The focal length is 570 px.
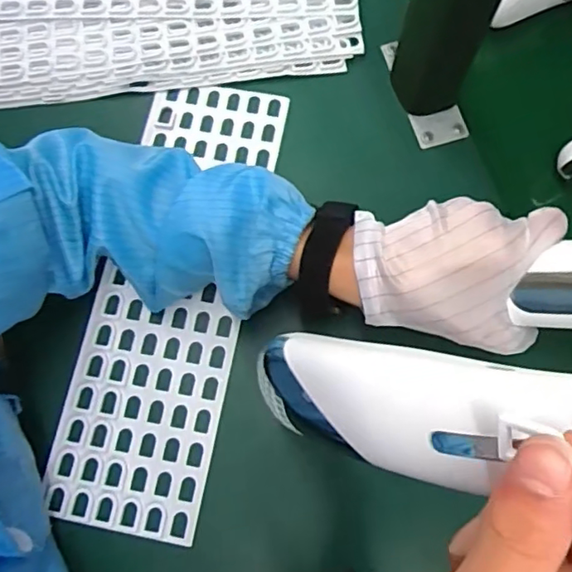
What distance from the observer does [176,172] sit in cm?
36.8

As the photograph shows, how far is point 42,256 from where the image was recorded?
0.331 meters

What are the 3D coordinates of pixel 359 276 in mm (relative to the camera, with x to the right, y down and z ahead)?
(43, -6, 337)

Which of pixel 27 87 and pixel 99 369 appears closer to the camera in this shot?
pixel 99 369

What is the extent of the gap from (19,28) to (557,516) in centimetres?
51.6

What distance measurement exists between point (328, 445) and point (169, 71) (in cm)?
32.1

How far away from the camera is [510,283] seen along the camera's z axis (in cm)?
32.6

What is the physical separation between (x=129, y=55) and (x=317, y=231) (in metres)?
0.237

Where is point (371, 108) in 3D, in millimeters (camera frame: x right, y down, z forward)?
(70, -144, 463)

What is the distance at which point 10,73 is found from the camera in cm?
46.7

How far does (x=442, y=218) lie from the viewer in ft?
1.105

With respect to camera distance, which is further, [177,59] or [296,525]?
[177,59]

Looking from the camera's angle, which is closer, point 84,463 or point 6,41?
point 84,463

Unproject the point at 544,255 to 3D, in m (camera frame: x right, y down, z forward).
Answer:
(0.147, -0.017, 0.325)

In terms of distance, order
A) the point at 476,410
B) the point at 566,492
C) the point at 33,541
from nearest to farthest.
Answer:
the point at 566,492 → the point at 476,410 → the point at 33,541

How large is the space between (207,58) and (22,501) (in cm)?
35.0

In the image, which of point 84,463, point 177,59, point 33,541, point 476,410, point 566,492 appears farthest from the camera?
point 177,59

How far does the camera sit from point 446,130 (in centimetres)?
45.5

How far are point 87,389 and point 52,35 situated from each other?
0.961ft

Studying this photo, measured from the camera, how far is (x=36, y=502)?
0.354 meters

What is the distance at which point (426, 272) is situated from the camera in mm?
326

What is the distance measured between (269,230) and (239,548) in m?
0.226

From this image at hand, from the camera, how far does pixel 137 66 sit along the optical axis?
46.4 centimetres
